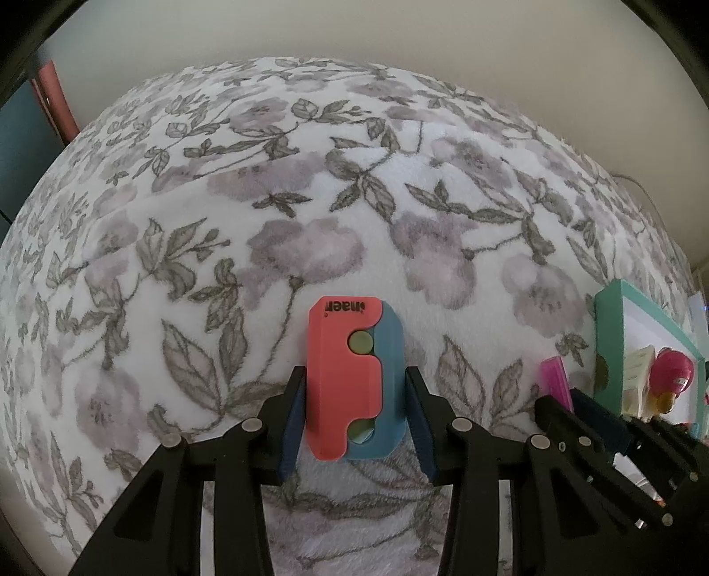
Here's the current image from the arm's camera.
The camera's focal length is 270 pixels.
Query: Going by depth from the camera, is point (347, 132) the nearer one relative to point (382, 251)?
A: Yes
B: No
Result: B
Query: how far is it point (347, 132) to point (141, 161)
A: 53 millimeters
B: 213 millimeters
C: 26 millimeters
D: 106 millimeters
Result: B
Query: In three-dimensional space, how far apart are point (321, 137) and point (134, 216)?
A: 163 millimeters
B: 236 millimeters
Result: A
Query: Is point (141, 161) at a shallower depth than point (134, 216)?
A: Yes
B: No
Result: B
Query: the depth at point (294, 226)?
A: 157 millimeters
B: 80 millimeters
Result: A
